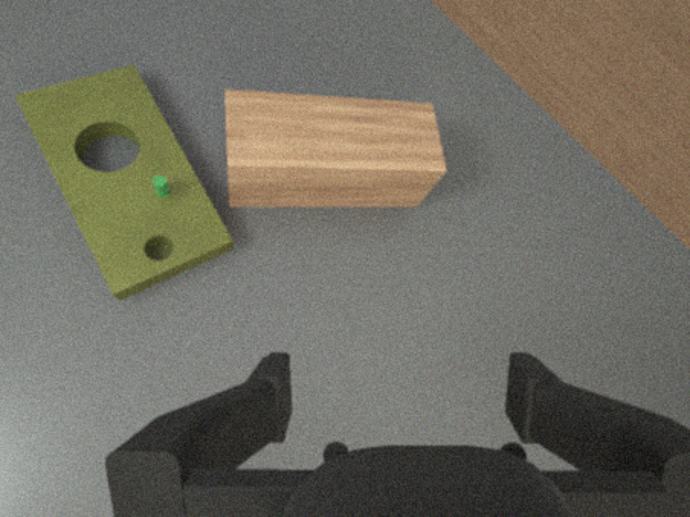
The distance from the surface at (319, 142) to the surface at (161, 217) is 11.3 centimeters.
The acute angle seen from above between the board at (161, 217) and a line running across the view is 58 deg.
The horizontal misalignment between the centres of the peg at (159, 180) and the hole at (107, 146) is 4.8 centimeters.
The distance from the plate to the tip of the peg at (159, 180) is 1.5 centimeters.
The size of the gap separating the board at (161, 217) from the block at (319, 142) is 1.2 centimeters.
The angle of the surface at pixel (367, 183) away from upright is 0 deg.
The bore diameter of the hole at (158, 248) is 1.7 centimeters.
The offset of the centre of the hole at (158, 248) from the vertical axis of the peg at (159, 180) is 3.9 centimeters.
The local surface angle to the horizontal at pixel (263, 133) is 0 deg.
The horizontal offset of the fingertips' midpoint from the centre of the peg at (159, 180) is 17.0 centimeters.
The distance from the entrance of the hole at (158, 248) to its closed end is 1.0 centimeters.
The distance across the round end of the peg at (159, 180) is 0.8 centimeters.
